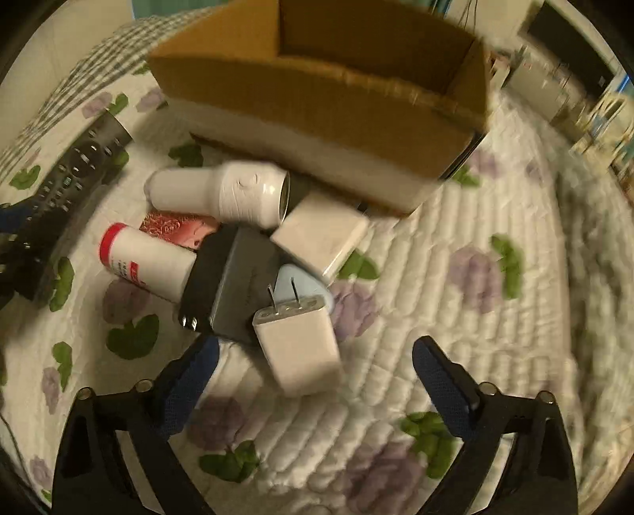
Q: What is the depth value of the black case seen at [234, 285]? Reply in plain English.
A: 0.122 metres or so.
Q: How far from the camera would you say the red patterned box seen at [174, 227] is? Reply in plain English.
A: Somewhere near 0.157 metres.
Q: Roughly how far is the cardboard box seen at [328, 106] from the white block seen at [321, 234] in the actual scene? Reply in plain English.
A: 0.081 metres
Q: What's the camera's distance to the white plug charger seen at [297, 344]? Reply in plain English.
A: Estimated at 0.117 metres.
Q: Report the depth value at the red-capped white bottle seen at [146, 261]. Reply in plain English.
A: Somewhere near 0.126 metres.
Q: Can you tell me which is farther away, the white block seen at [321, 234] or the cardboard box seen at [328, 106]? Reply in plain English.
A: That's the white block.
Q: The red-capped white bottle seen at [146, 261] to the black case seen at [234, 285], how far? Reply in plain English.
A: Around 0.065 metres.
